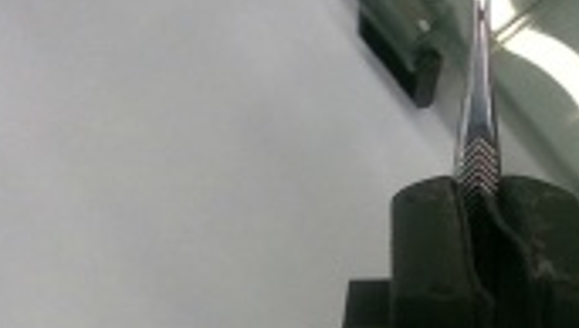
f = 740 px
Does the spot at 377,96 fall at a range of less than 0.3 m from the camera? Reply YES or NO.
YES

Camera-to-spot at 296,302 range?
0.195 m

Estimate the real-world distance between the spot at 86,191 and the spot at 296,302.
0.069 m

If I'm looking through this camera, how far away is the spot at 387,194?
0.192 m

Estimate depth: the spot at 32,251.
0.223 m

Can you measure the spot at 316,235 to the spot at 11,245?
0.090 m

Please report the distance between the lens and the spot at 11,245.
0.225 m

